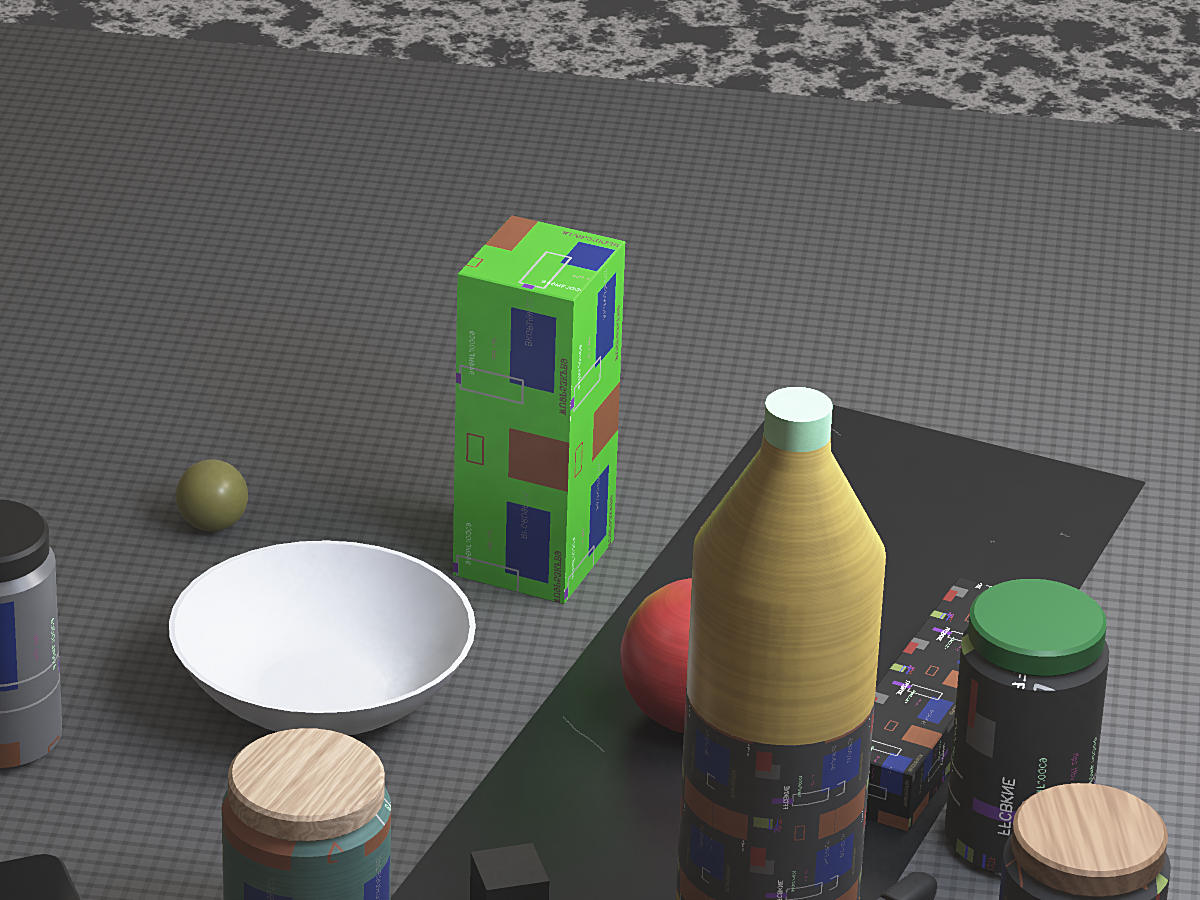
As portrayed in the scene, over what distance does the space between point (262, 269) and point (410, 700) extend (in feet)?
1.709

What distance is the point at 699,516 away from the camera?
246.6cm

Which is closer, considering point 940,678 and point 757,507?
point 757,507

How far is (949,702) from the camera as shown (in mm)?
2257

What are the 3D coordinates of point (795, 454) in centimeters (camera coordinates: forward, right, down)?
(196.8, 8.7, 0.2)

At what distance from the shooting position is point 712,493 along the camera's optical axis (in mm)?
2487

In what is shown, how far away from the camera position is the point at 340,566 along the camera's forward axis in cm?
235.3

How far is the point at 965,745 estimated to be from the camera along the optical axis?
216.7 centimetres

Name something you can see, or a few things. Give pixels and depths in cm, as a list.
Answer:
- ball (211, 495): 241.4 cm

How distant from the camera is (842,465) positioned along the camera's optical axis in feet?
8.255

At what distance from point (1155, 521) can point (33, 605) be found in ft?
2.164

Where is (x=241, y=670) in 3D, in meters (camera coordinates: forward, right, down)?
(2.316, -0.188, 0.116)

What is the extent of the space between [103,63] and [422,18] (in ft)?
5.193

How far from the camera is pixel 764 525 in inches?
77.80

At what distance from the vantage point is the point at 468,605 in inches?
90.81

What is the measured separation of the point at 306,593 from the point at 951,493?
38.7 cm

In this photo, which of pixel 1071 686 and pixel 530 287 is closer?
pixel 1071 686

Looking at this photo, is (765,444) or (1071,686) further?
(1071,686)
